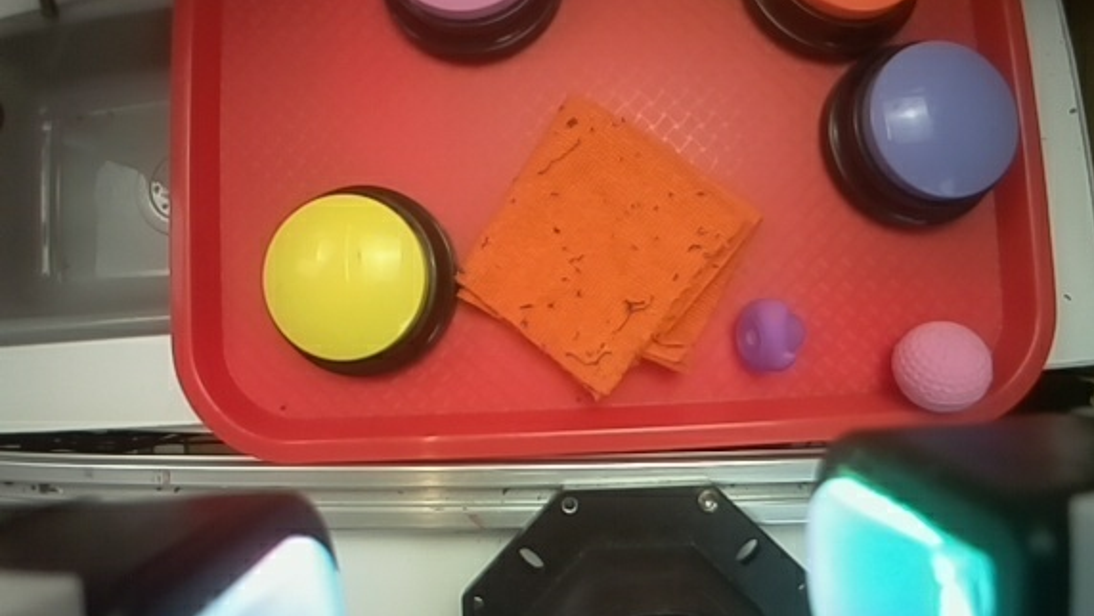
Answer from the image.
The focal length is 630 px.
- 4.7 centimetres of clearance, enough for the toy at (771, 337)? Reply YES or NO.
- YES
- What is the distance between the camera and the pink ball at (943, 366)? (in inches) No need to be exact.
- ~10 inches
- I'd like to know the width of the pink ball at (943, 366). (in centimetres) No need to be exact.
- ~4 centimetres
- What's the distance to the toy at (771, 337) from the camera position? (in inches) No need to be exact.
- ~11 inches
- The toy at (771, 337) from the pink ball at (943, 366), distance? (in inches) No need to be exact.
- ~3 inches
